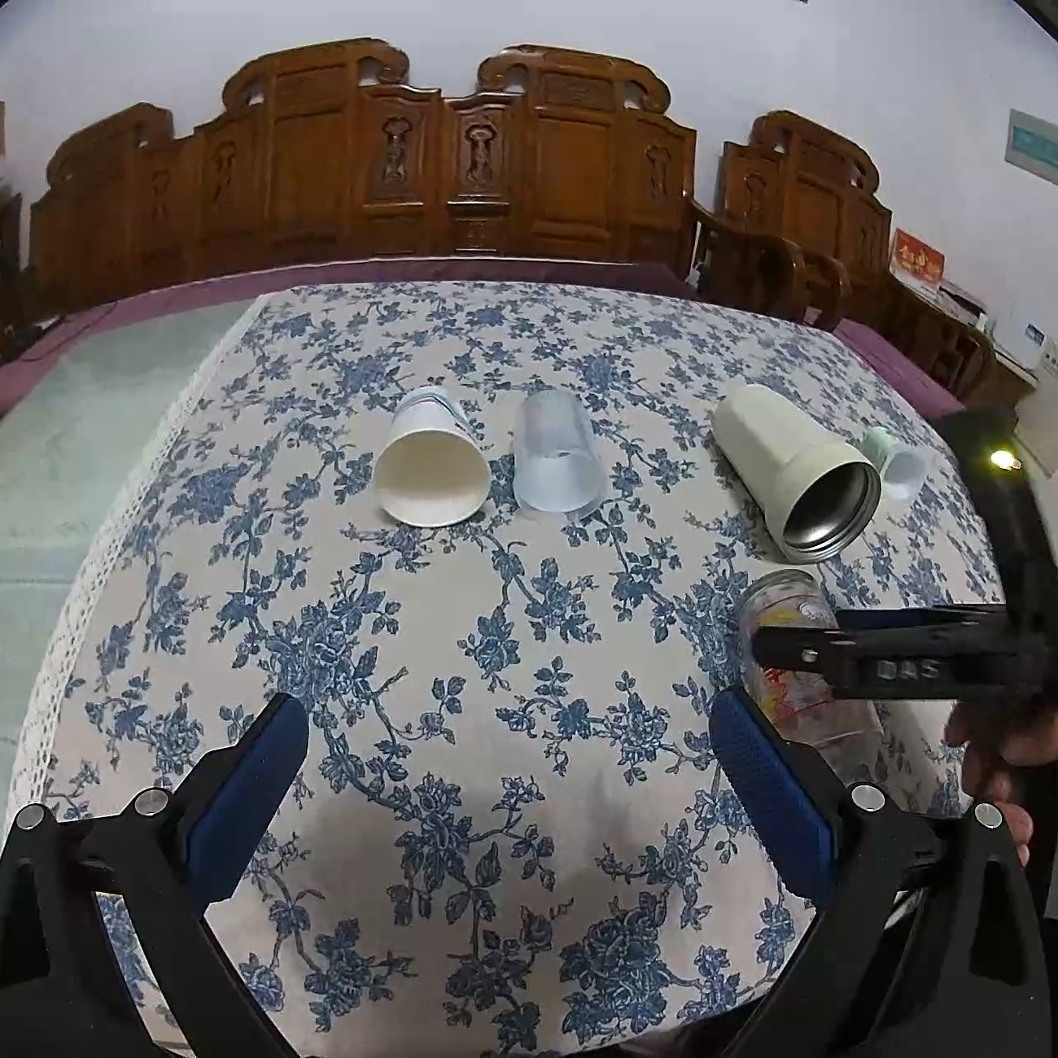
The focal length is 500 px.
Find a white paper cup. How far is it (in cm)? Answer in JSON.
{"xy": [430, 473], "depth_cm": 29.5}
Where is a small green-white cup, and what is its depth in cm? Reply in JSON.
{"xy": [898, 465], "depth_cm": 37.2}
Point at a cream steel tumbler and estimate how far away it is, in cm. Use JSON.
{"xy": [797, 481], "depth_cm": 27.8}
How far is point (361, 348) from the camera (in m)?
0.483
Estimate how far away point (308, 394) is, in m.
0.414
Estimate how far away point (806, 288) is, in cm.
73.2
